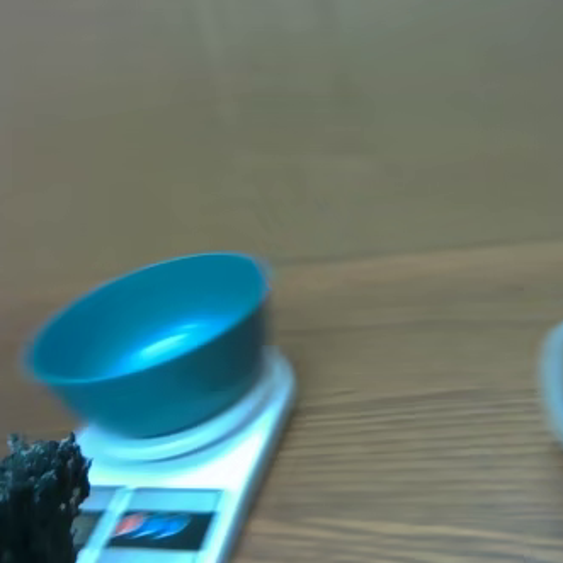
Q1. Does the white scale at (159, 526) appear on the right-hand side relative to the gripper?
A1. No

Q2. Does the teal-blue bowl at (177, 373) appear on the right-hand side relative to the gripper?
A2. No

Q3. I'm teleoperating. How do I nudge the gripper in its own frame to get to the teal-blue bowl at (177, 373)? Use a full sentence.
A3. The fingertips will meet the teal-blue bowl at (177, 373) after a gripper-frame move of 106 millimetres to the left, 119 millimetres down and 195 millimetres forward.

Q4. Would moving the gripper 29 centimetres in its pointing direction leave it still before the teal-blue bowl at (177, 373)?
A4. No

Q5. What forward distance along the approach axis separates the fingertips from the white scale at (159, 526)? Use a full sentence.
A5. Ignoring sideways offset, the white scale at (159, 526) is ahead of the fingertips along the gripper's pointing direction by 153 millimetres.

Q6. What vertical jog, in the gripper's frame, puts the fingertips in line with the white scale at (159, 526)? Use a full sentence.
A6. The up/down offset of the white scale at (159, 526) from the tool axis, in the tool frame, is 195 millimetres down.

